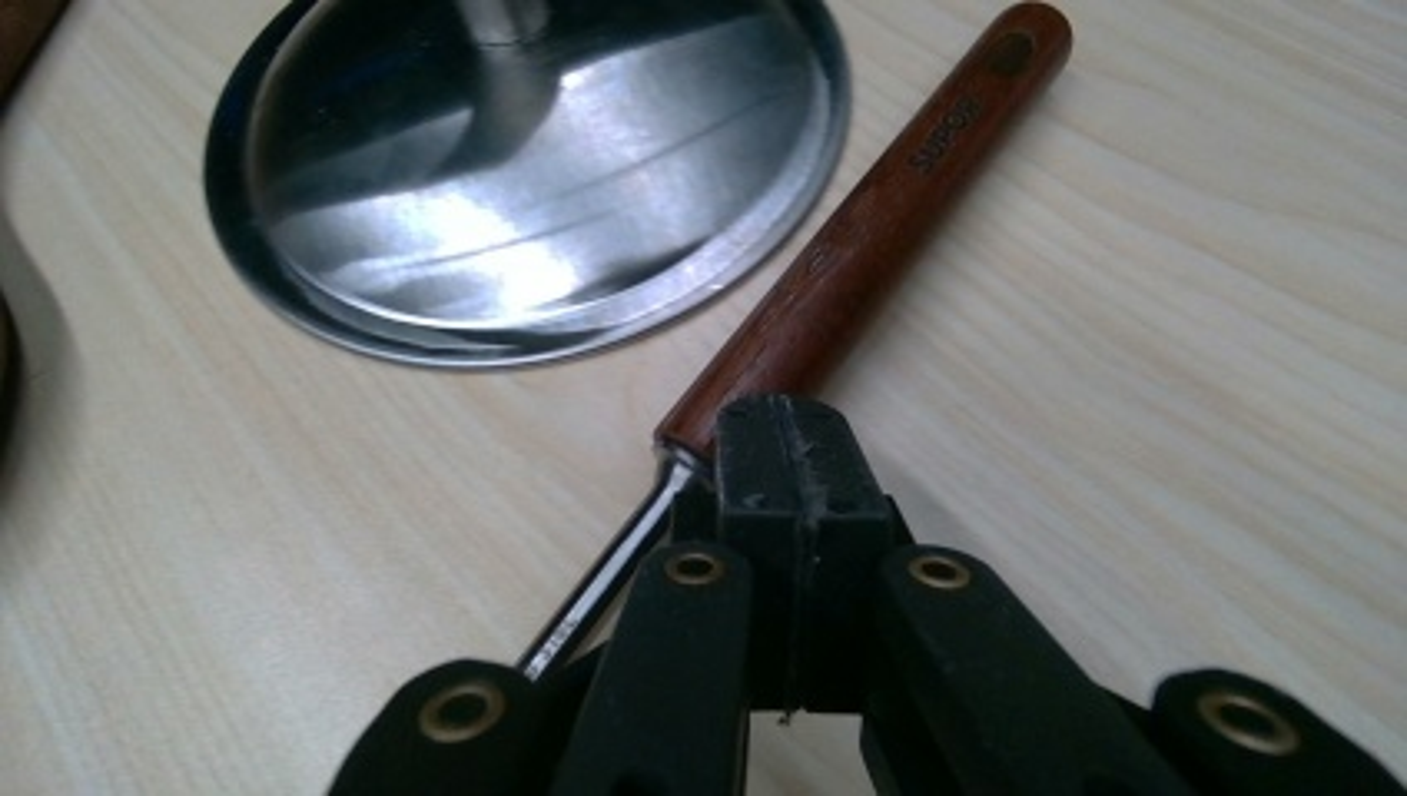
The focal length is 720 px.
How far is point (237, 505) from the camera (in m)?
0.130
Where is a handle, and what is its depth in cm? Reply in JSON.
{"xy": [794, 339], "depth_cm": 10.7}
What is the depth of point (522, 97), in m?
0.158
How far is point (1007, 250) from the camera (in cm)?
14.3
